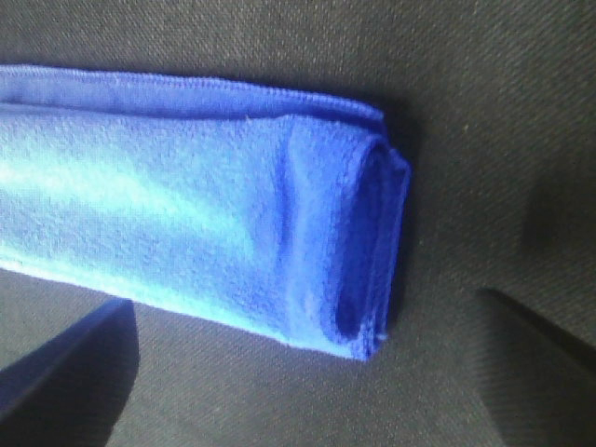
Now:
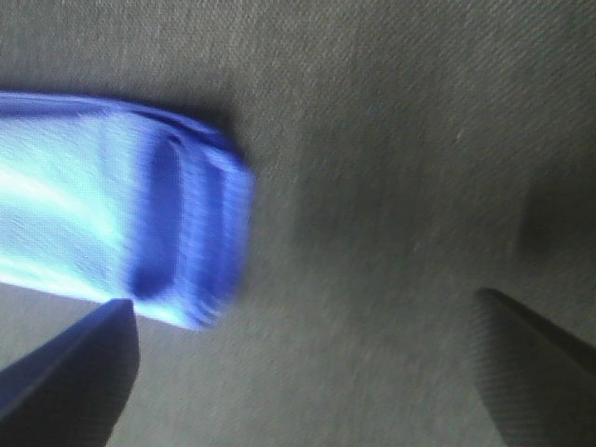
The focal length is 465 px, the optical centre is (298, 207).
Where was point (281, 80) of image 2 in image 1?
[286, 71]
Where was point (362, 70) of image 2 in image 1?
[368, 60]
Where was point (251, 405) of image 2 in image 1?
[254, 400]
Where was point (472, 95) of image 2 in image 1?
[480, 86]
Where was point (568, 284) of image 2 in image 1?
[576, 279]
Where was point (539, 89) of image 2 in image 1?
[548, 80]
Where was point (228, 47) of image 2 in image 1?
[233, 37]
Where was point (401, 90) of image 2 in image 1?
[408, 81]
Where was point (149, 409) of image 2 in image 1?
[151, 402]
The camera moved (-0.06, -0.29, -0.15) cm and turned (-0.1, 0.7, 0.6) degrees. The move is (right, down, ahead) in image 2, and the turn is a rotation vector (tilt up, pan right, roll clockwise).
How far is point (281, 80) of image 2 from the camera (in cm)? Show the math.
Match in image 1: (286, 71)
Lens distortion: small
Without the rotation = (286, 71) rotated by (0.1, -0.7, -0.6) degrees = (279, 70)
Shift in y = 70 - 80 = -10 px
Pixels from centre = 70 - 207 = -137 px
Depth = (focal length * move down - pixels from centre * move ahead) / shift = (465 * (-0.29) - (-137) * (-0.15)) / (-10) = (-134.85 - 20.55) / (-10) = -155.4 / (-10) = 15.5 cm
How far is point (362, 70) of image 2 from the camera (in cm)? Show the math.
Match in image 1: (368, 60)
Lens distortion: small
Without the rotation = (368, 60) rotated by (0.1, -0.7, -0.6) degrees = (361, 59)
Shift in y = 59 - 70 = -11 px
Pixels from centre = 59 - 207 = -148 px
Depth = (focal length * move down - pixels from centre * move ahead) / shift = (465 * (-0.29) - (-148) * (-0.15)) / (-11) = (-134.85 - 22.2) / (-11) = -157.05 / (-11) = 14.3 cm
